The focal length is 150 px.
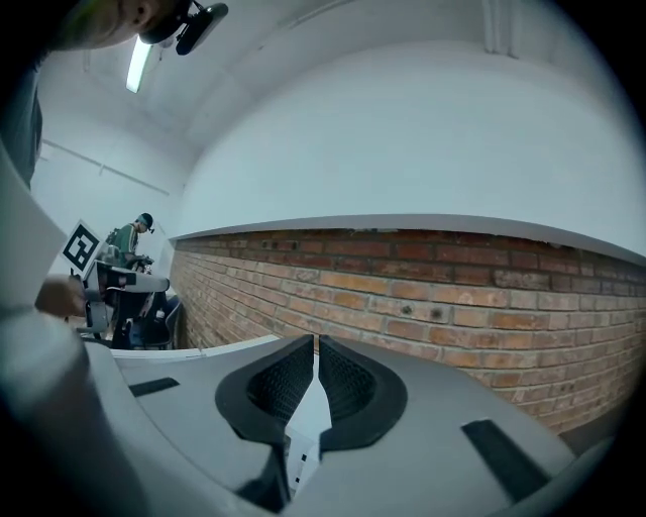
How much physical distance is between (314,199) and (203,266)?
1.184 meters

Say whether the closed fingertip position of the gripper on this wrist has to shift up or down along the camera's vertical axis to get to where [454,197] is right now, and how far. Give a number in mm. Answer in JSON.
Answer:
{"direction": "up", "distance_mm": 196}

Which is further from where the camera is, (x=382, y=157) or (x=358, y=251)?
(x=358, y=251)

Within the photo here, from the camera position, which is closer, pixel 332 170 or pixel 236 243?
pixel 332 170

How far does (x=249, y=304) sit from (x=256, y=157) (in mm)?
815

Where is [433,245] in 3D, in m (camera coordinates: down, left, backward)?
(-0.040, -0.337, -0.395)

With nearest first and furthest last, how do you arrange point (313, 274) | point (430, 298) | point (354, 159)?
point (430, 298) → point (354, 159) → point (313, 274)

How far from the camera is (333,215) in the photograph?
0.415 meters

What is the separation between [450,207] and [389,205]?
0.477ft

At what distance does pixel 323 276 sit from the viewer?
21.72 inches

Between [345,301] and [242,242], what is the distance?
69.9cm

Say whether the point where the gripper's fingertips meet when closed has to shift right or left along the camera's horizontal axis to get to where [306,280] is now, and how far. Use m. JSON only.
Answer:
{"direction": "left", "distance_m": 0.049}

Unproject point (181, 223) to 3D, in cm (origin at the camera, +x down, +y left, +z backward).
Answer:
(-41.3, 161.3, -138.0)

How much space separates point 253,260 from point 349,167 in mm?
626

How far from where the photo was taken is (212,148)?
1578 millimetres

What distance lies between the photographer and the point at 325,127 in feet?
1.720

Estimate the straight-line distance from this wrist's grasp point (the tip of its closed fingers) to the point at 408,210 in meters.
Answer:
0.346

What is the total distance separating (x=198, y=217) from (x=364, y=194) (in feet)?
4.253

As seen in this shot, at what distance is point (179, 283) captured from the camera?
1.442 meters

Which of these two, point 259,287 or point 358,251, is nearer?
point 358,251

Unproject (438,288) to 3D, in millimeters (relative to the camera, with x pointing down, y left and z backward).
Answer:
(82, -335, -368)

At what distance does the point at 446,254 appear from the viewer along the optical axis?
37.2 cm

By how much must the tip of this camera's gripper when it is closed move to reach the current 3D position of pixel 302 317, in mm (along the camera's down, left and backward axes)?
(168, 63, -451)

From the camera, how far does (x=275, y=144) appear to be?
0.680m

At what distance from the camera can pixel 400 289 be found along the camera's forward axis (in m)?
0.420

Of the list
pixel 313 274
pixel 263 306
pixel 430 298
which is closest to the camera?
pixel 430 298

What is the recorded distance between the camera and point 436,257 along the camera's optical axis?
0.386 m
